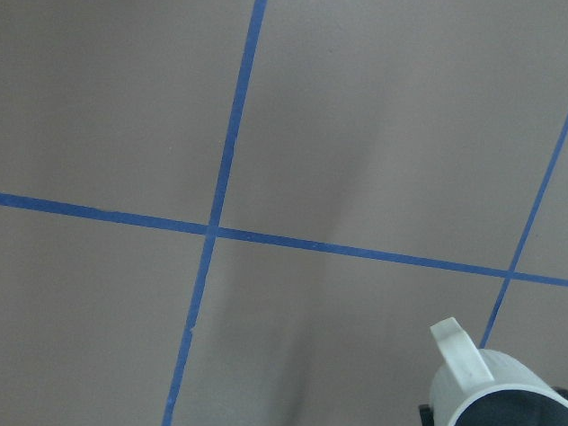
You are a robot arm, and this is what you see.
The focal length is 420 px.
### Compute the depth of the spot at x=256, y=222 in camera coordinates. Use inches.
15.9 inches

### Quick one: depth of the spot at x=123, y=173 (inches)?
13.9 inches

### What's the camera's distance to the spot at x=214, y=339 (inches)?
16.6 inches

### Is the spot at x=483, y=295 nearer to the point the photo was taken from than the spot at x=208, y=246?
no

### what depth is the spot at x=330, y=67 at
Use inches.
15.3 inches

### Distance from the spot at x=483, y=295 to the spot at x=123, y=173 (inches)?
17.7 inches

